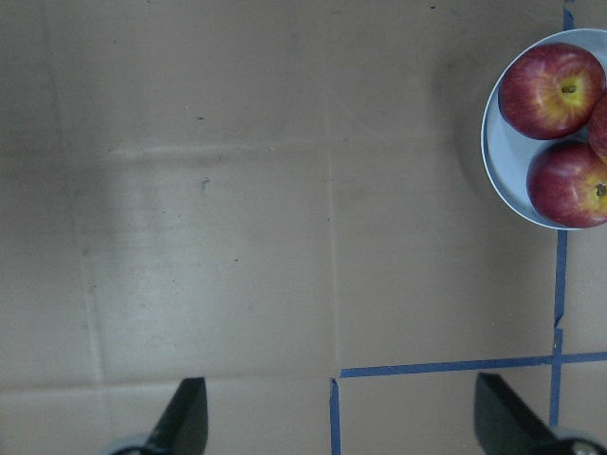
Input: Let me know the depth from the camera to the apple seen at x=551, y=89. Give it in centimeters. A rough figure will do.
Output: Approx. 35 cm.
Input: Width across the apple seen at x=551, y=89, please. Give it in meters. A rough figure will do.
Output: Approx. 0.07 m.
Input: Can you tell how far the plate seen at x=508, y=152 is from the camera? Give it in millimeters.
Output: Approx. 419 mm.
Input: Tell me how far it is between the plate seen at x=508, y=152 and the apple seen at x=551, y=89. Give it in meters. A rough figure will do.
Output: Approx. 0.08 m.
